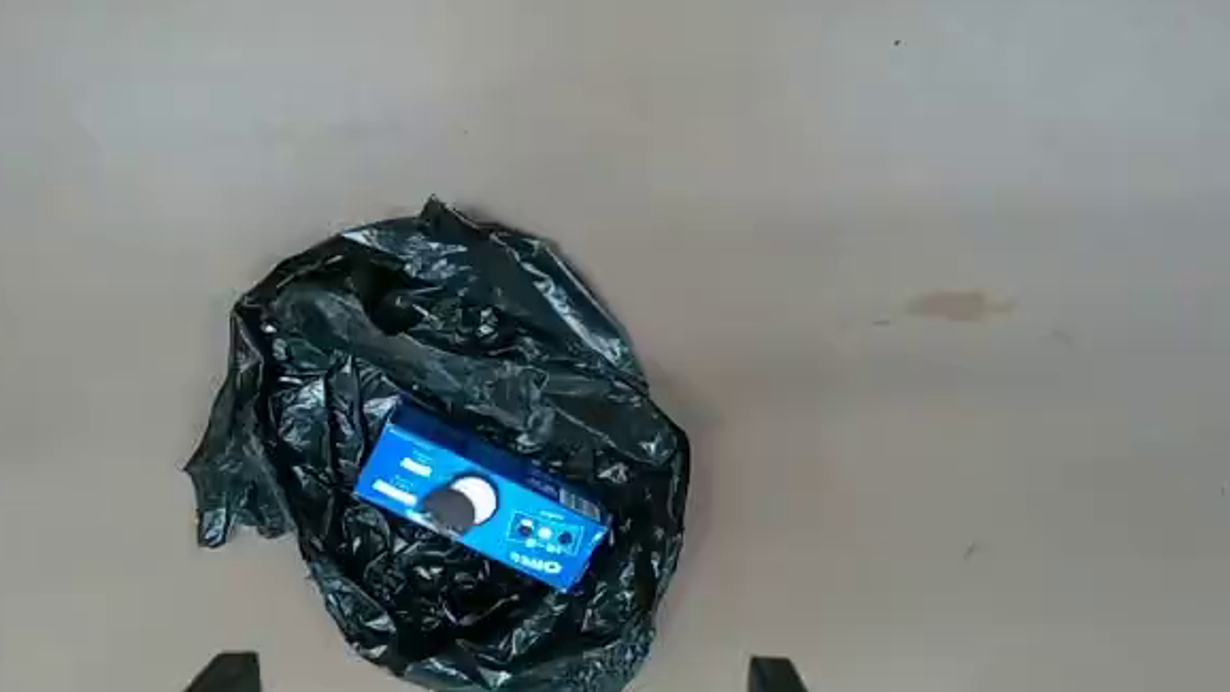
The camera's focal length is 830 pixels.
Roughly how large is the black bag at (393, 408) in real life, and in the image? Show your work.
Real span ≈ 37.0 cm
Edge pixels: (236, 303), (664, 589)
Apparent span = √((664 - 236)² + (589 - 303)²) = 515 px
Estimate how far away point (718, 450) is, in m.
0.639
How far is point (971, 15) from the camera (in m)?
0.553
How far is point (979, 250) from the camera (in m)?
0.598
